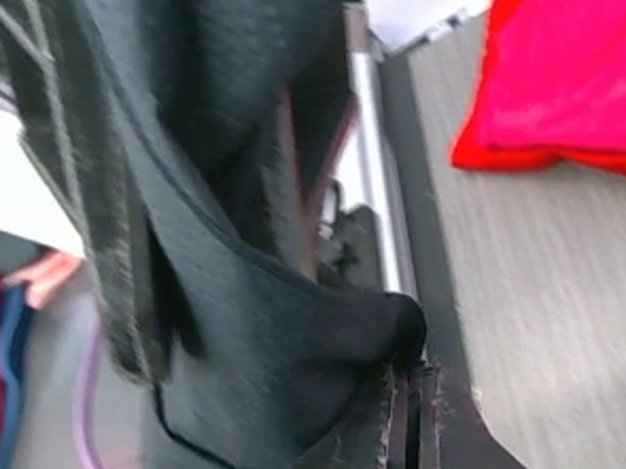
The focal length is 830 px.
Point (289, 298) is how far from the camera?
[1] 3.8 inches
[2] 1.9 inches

1

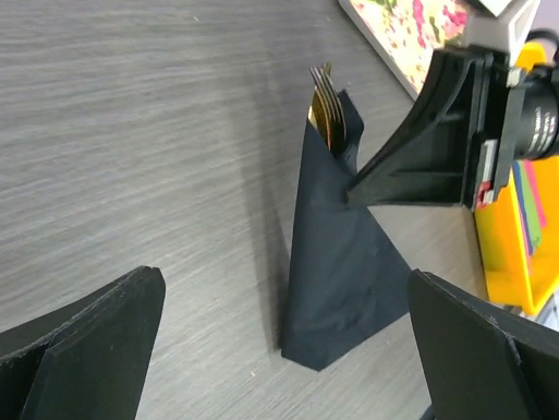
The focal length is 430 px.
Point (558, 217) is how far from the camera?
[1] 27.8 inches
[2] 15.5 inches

1

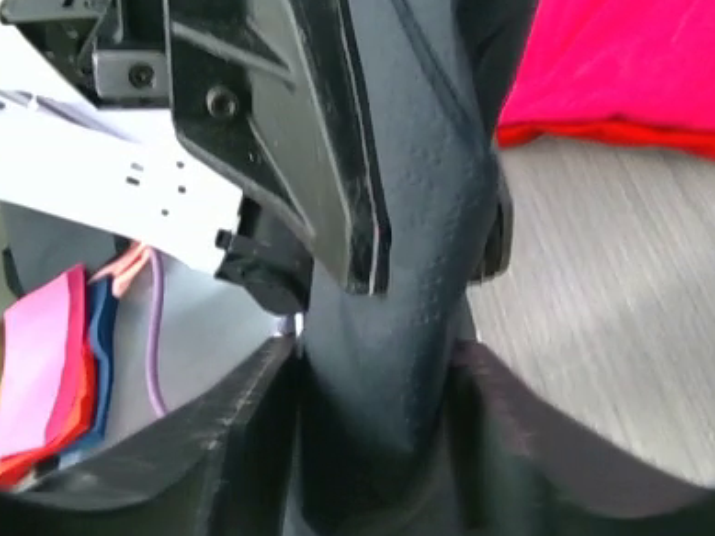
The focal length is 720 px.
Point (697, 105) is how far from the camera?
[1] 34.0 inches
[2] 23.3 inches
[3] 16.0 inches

3

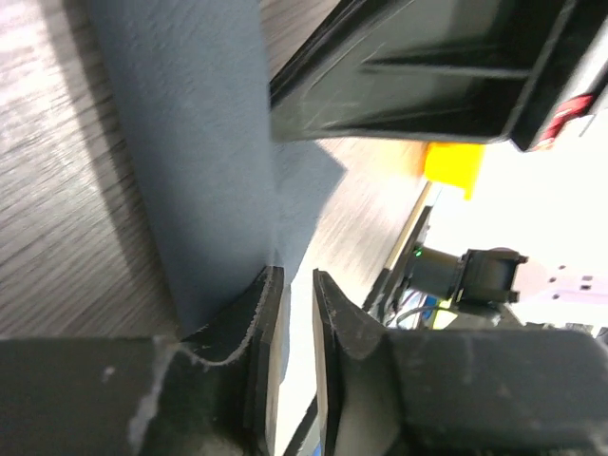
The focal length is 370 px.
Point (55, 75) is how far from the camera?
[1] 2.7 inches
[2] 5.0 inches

1

